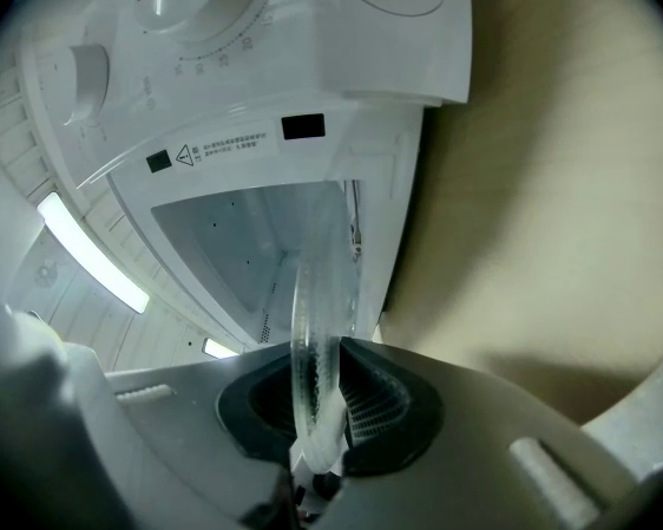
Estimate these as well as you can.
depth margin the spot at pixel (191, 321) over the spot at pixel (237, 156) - 81 in.
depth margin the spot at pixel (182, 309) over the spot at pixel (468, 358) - 73 in.
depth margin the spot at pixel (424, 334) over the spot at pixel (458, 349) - 2 in.
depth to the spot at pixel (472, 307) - 3 in.
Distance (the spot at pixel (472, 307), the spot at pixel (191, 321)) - 119 in.
